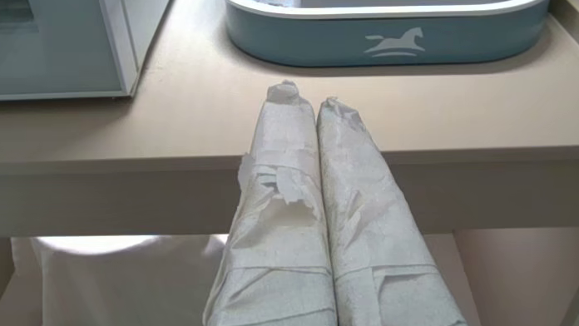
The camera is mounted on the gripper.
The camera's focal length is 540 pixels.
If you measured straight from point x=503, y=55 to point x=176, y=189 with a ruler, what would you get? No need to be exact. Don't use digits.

Thirty-four centimetres

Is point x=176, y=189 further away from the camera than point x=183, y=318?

No

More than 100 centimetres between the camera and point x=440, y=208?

No

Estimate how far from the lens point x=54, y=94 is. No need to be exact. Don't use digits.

Forty-eight centimetres

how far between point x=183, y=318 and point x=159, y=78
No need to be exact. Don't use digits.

Thirty-seven centimetres

